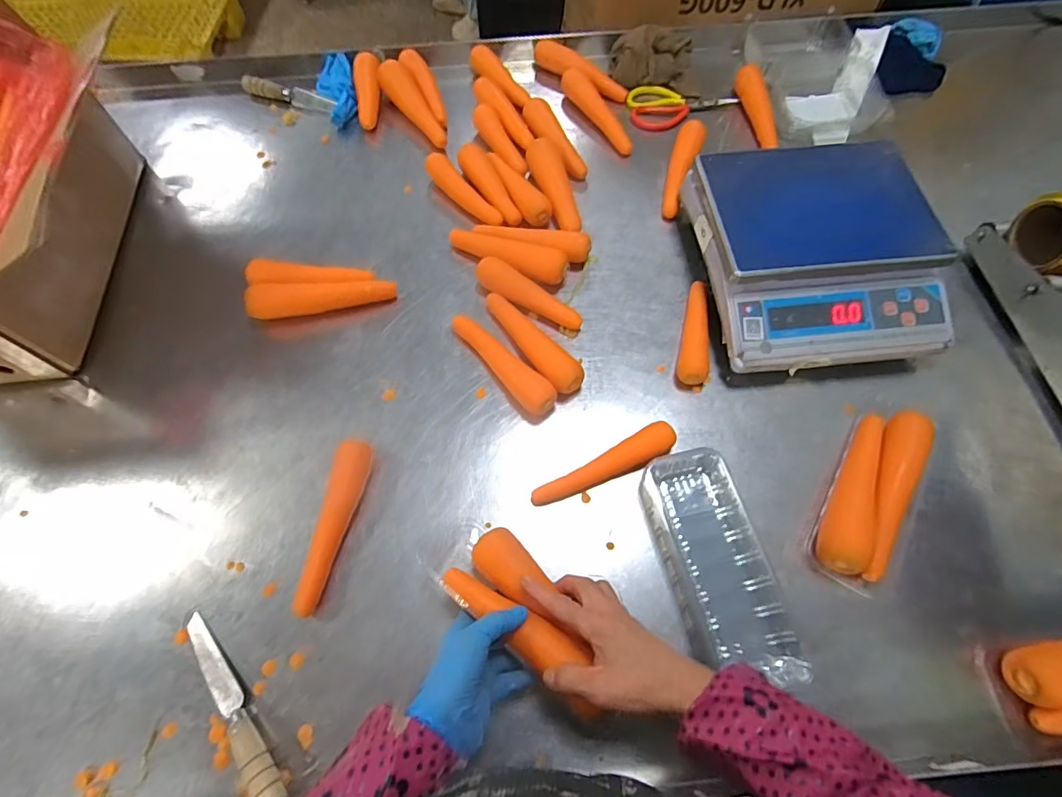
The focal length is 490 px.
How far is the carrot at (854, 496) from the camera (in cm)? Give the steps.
Endpoints: (866, 415), (839, 575)
Physical size ≈ 18.4 cm
Apparent size = √((866 − 839)² + (575 − 415)²) = 162 px
Depth = focal length × physical size ÷ apparent size = 490 × 18.4 ÷ 162 = 55.7 cm
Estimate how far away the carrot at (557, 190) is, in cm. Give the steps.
Endpoints: (536, 138), (571, 231)
Physical size ≈ 15.3 cm
Apparent size = √((571 − 536)² + (231 − 138)²) = 99 px
Depth = focal length × physical size ÷ apparent size = 490 × 15.3 ÷ 99 = 75.7 cm
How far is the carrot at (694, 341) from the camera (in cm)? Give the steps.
Endpoints: (692, 283), (691, 389)
Physical size ≈ 14.2 cm
Apparent size = √((692 − 691)² + (389 − 283)²) = 106 px
Depth = focal length × physical size ÷ apparent size = 490 × 14.2 ÷ 106 = 65.6 cm
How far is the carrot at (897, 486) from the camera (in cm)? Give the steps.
Endpoints: (911, 410), (877, 581)
Physical size ≈ 19.5 cm
Apparent size = √((911 − 877)² + (581 − 410)²) = 174 px
Depth = focal length × physical size ÷ apparent size = 490 × 19.5 ÷ 174 = 54.9 cm
